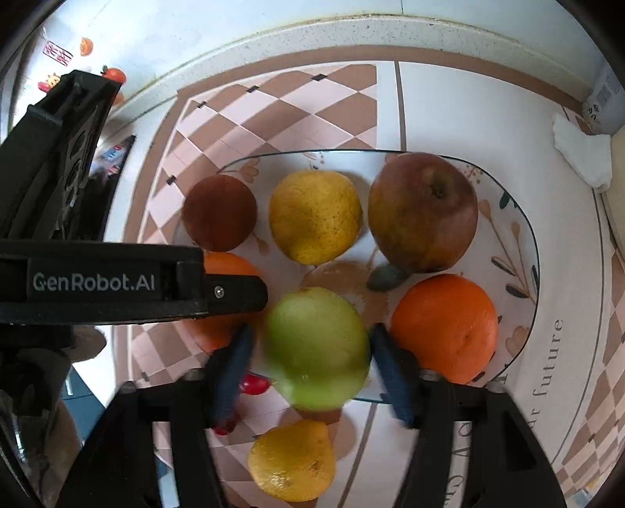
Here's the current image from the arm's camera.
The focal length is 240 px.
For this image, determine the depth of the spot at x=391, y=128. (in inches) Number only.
6.8
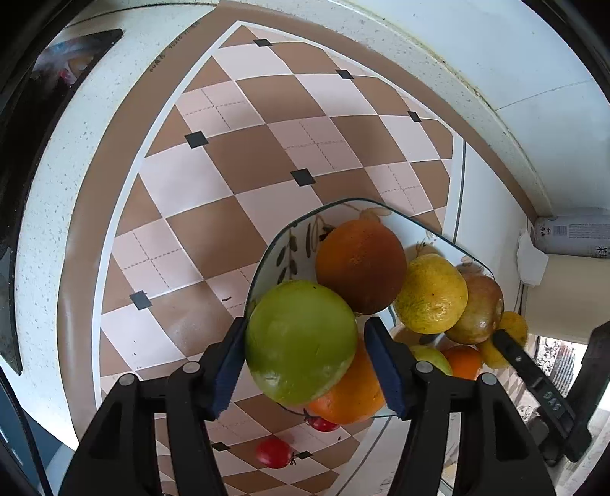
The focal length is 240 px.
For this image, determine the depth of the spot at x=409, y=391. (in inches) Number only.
2.4
